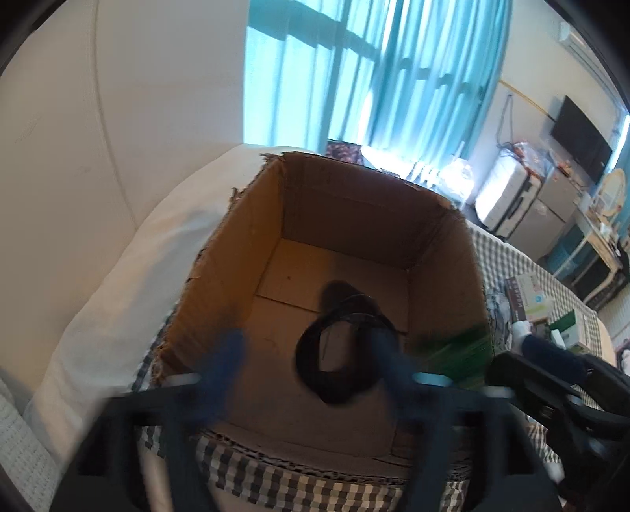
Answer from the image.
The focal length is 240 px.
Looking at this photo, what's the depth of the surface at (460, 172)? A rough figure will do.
1.24 metres, roughly.

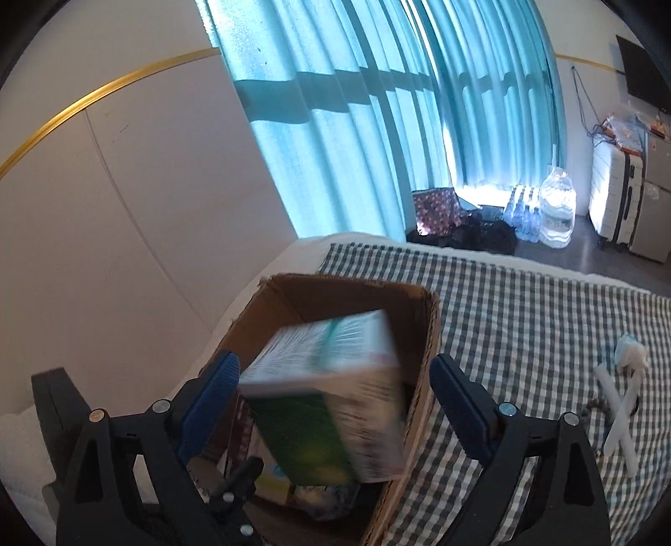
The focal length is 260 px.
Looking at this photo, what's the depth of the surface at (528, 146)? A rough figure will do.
1.23 metres, roughly.

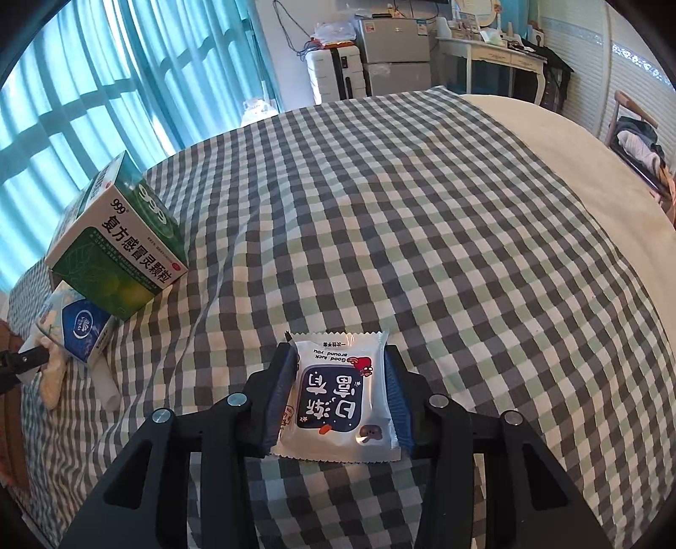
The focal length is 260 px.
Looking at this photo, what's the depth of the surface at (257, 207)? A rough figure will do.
0.19 metres, roughly.

